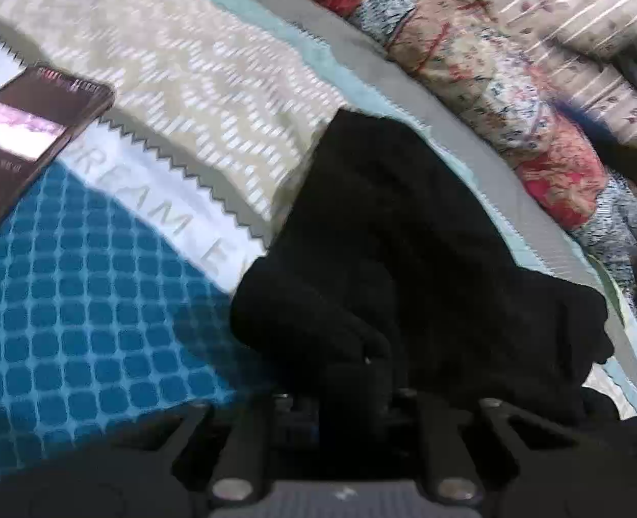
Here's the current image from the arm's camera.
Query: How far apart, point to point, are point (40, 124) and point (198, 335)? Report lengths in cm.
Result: 14.5 cm
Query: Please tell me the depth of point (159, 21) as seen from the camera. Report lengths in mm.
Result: 271 mm
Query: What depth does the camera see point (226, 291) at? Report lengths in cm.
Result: 17.1 cm
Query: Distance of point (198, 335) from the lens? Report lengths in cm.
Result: 15.1 cm
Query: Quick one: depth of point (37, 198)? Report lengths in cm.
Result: 13.7 cm
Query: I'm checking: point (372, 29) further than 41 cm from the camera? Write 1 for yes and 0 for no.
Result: 1
